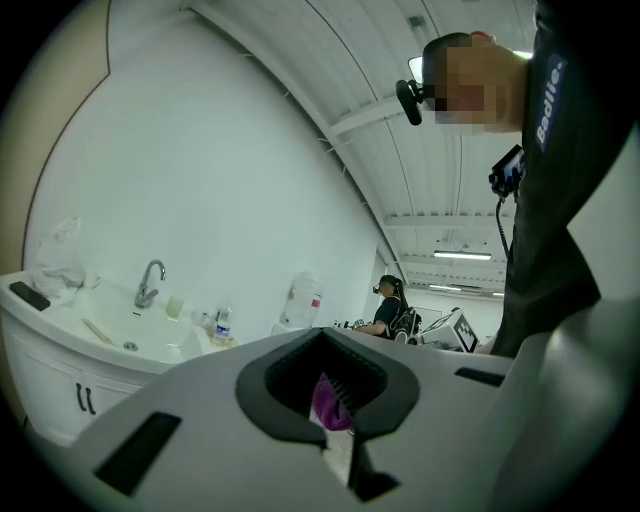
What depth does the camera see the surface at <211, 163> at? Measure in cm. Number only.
74.5
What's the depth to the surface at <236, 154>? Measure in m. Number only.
0.859
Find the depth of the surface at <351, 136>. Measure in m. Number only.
1.499
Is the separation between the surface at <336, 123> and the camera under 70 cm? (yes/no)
No.
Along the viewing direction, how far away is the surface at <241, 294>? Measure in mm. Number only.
965
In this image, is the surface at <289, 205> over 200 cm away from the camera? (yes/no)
No.
